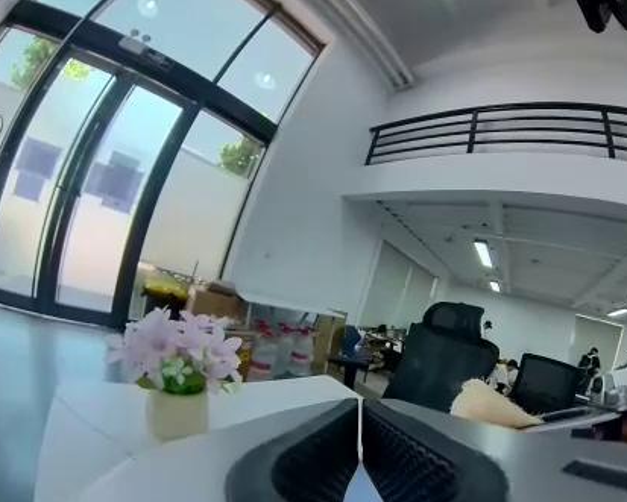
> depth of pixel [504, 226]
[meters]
Pixel [504, 226] sits about 2.508 meters away.
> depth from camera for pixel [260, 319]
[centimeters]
That's 227.7 centimeters.
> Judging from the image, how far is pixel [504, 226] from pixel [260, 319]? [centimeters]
About 334.1 centimeters, straight-line.
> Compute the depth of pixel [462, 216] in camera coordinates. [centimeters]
It's 293.1 centimeters away.
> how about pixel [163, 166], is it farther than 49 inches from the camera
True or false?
True.
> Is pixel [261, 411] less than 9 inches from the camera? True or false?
False.
